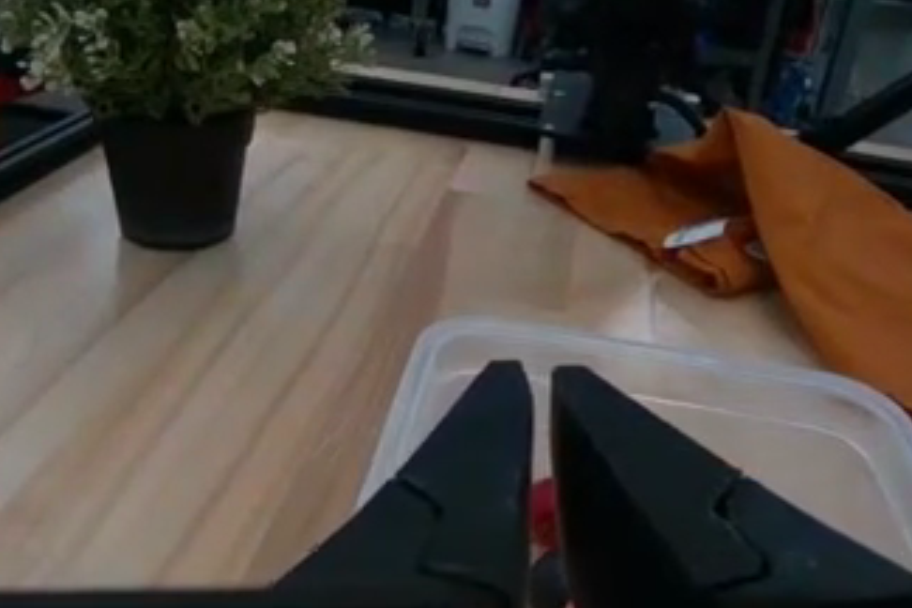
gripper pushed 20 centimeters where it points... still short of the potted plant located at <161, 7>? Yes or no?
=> Yes.
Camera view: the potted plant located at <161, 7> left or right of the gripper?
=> Left.
